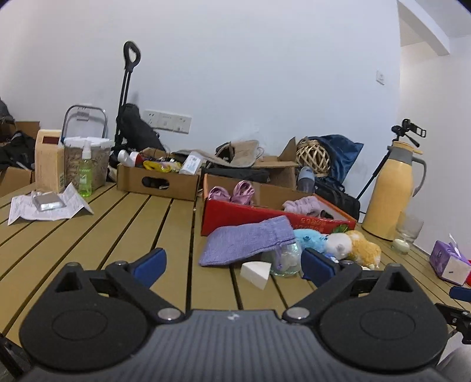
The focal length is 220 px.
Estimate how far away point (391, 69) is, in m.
1.113
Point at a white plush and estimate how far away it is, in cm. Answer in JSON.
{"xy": [339, 243], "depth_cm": 36.3}
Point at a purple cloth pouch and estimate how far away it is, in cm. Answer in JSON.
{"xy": [231, 244], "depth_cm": 31.1}
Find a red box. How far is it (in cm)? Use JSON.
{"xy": [268, 198], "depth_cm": 61.6}
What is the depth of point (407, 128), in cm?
91.9
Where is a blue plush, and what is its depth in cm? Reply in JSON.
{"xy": [313, 239], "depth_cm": 33.8}
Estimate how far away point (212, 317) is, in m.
0.056
